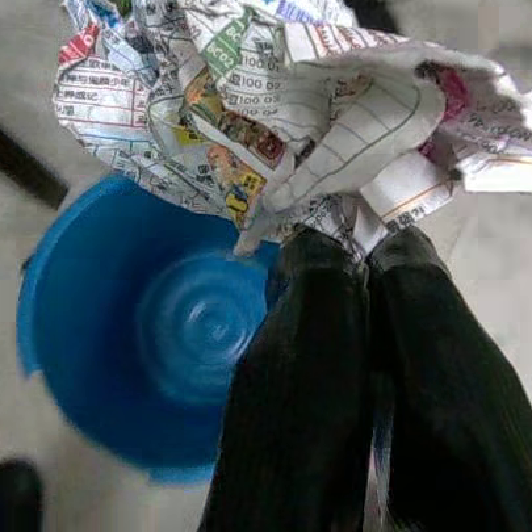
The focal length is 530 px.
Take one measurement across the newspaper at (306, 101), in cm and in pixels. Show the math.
Actual size ≈ 5.3 cm
Endpoints: (240, 249), (348, 10)
Apparent size = √((348 − 240)² + (249 − 10)²) = 262 px
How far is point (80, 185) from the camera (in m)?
0.696
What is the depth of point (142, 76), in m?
0.103
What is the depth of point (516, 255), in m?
0.713
